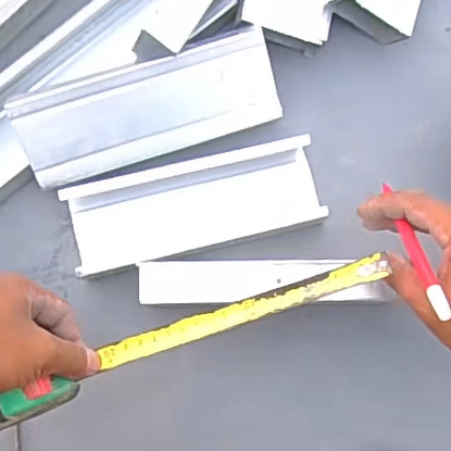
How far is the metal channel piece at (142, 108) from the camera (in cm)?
52.4
